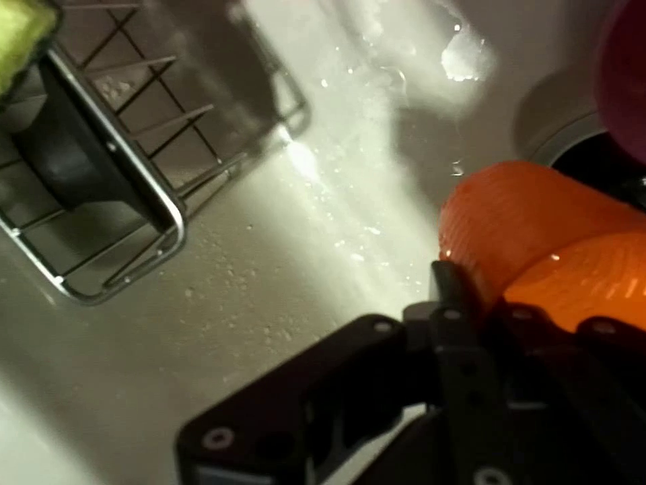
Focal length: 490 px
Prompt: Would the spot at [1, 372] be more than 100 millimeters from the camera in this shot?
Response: Yes.

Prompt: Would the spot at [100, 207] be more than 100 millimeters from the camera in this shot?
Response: Yes.

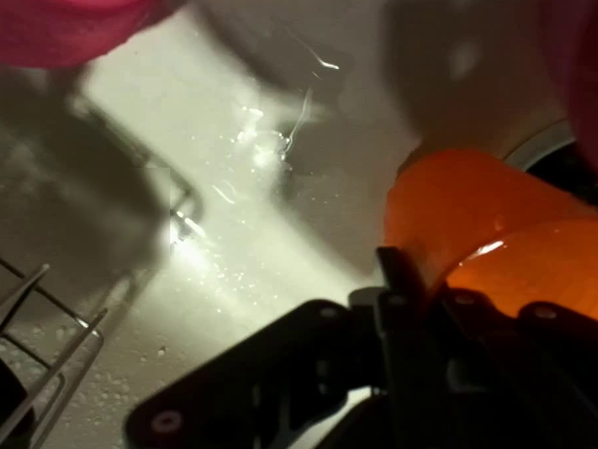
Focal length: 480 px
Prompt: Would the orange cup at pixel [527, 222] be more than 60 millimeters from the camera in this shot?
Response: Yes.

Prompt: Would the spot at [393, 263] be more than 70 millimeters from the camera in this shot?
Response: Yes.

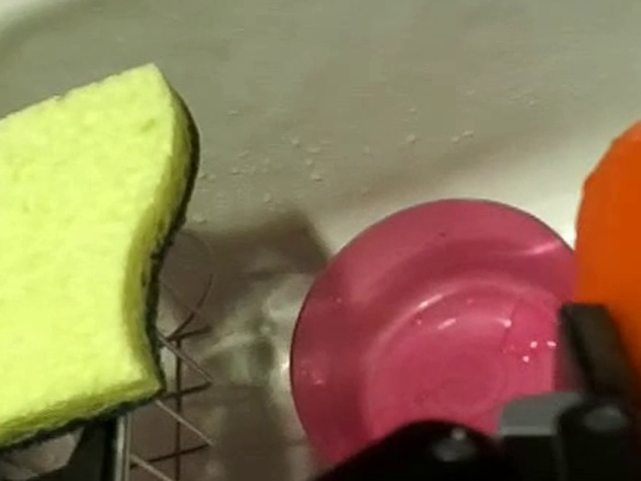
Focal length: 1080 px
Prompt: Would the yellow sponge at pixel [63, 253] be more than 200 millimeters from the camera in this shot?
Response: Yes.

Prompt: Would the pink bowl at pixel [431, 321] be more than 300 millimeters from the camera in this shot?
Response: Yes.

